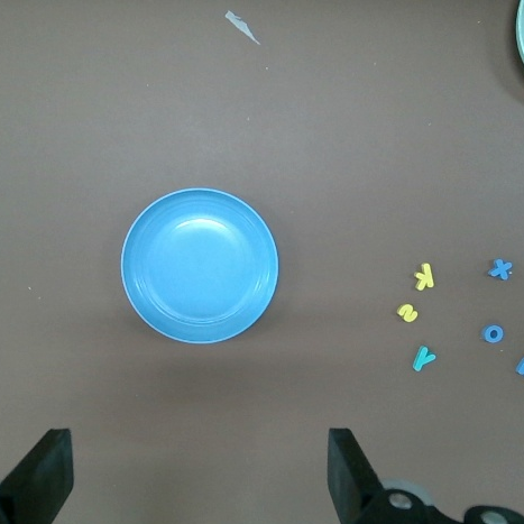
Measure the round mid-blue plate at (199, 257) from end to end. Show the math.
True span ≈ 19.7 cm
Endpoints: (121, 265), (277, 265)
Apparent span = 277 - 121 = 156 px
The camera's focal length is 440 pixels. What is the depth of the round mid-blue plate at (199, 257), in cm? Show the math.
Distance from the camera = focal length × true span / apparent span = 440 × 19.7 / 156 = 55.6 cm
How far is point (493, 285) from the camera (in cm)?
58.2
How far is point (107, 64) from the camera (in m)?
0.540
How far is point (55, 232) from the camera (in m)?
0.565
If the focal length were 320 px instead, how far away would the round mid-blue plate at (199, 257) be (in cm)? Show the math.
Distance from the camera = focal length × true span / apparent span = 320 × 19.7 / 156 = 40.4 cm
